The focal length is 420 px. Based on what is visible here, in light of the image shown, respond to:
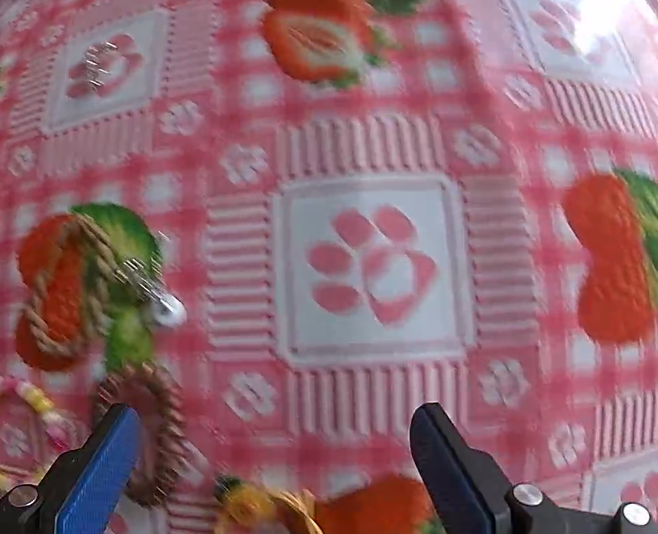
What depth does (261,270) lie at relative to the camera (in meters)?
0.161

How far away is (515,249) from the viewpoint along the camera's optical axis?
156mm

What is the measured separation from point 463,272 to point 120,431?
12.8 cm

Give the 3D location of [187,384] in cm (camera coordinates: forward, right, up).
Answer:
(15.5, -5.5, -4.6)

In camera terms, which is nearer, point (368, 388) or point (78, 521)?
point (78, 521)

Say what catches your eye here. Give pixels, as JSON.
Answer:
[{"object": "brown bead bracelet", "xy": [147, 435]}, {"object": "yellow cord bracelet", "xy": [272, 530]}]

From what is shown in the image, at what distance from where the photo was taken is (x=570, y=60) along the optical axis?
0.562 feet

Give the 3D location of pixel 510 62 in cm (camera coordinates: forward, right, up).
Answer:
(17.2, 8.9, 9.8)

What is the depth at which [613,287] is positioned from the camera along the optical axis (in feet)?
0.496

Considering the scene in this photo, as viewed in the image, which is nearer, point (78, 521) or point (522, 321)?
point (78, 521)

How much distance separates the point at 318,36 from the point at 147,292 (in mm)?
140

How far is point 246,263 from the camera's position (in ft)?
0.532

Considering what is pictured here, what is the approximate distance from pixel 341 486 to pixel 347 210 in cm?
10.6

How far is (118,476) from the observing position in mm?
84

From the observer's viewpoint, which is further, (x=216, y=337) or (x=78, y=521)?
(x=216, y=337)

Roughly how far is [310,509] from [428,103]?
172 millimetres

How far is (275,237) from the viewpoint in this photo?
163 mm

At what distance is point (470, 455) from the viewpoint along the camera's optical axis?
0.084 metres
